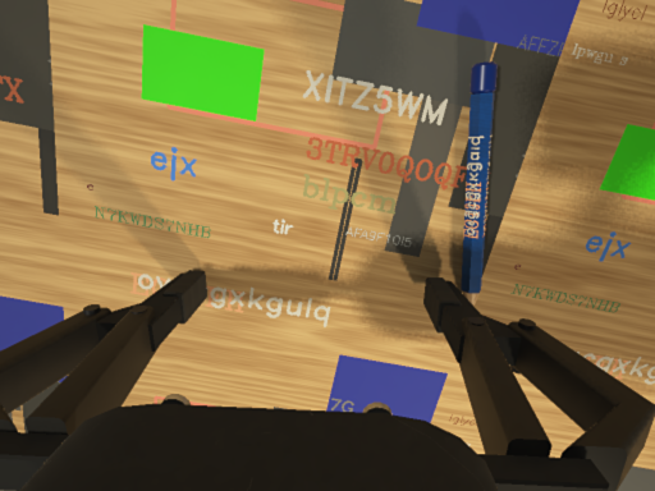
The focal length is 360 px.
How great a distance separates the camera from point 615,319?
6.08 inches

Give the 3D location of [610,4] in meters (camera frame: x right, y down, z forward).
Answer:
(0.092, -0.079, 0.118)

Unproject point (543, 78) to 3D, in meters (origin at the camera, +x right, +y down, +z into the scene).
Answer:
(0.075, -0.058, 0.126)

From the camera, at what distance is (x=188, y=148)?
13.6cm

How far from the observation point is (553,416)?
171 millimetres

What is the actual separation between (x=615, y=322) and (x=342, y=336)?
11.7 centimetres

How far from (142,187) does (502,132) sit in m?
0.136

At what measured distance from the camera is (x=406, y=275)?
5.91 inches

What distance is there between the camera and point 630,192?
13.7 centimetres

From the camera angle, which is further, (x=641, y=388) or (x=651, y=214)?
(x=641, y=388)

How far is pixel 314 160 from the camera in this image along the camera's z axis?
5.35 inches

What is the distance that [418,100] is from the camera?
0.129m

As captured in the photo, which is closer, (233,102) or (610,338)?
(233,102)

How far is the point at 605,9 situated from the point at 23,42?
0.196 metres

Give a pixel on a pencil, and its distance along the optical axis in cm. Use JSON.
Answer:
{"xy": [477, 175], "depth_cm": 12.9}

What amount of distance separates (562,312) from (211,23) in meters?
0.176

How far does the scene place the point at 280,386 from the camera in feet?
0.554
